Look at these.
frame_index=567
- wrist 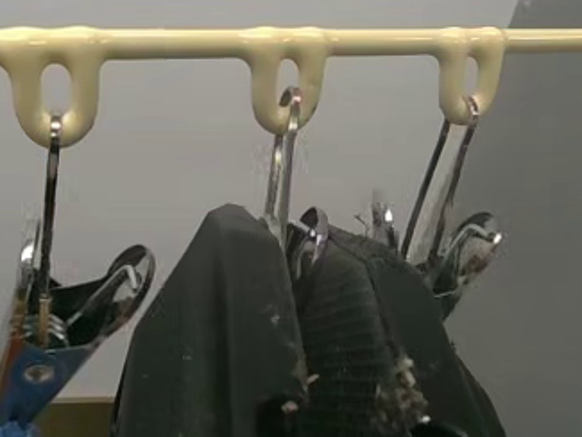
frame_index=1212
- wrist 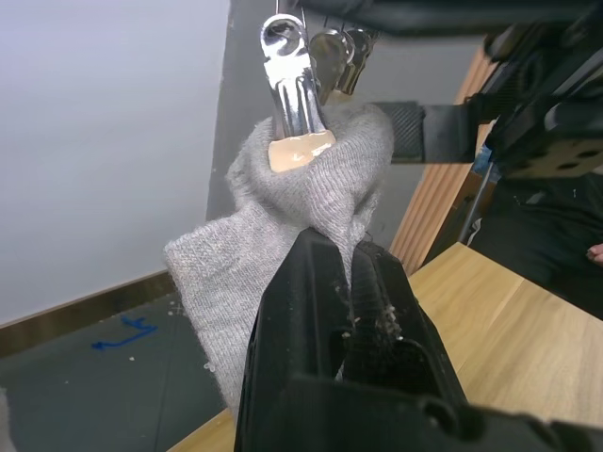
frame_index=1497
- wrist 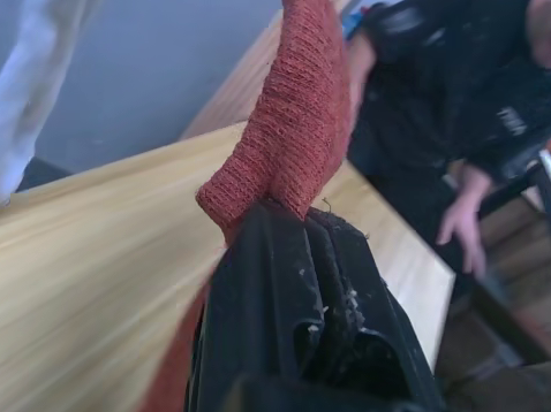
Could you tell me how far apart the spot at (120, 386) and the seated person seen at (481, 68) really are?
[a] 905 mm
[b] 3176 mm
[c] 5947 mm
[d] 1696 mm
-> [a] 905 mm
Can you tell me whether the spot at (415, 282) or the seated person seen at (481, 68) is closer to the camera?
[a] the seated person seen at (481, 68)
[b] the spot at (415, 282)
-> [b] the spot at (415, 282)
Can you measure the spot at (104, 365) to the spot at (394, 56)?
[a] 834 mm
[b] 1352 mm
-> [a] 834 mm
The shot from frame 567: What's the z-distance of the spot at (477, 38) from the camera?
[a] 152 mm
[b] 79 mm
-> [a] 152 mm
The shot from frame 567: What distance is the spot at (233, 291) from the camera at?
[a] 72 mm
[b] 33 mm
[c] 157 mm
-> [a] 72 mm
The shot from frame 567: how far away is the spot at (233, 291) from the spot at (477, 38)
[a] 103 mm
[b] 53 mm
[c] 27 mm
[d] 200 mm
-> [a] 103 mm
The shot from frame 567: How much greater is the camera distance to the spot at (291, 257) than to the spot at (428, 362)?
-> 22 mm
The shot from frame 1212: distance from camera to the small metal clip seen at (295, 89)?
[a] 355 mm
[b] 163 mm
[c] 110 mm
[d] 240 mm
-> [c] 110 mm
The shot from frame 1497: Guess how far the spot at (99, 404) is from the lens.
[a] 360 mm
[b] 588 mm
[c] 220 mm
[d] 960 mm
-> [c] 220 mm
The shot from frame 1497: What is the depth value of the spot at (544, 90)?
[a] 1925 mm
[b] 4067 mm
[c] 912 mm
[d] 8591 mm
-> [c] 912 mm
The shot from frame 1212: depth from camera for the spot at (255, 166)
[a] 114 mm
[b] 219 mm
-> [a] 114 mm
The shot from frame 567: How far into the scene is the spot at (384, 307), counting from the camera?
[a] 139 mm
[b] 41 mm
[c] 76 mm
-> [c] 76 mm
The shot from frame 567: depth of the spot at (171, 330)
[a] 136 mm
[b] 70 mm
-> [b] 70 mm
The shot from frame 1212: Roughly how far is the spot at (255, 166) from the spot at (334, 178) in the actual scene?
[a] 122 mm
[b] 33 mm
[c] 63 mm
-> [b] 33 mm
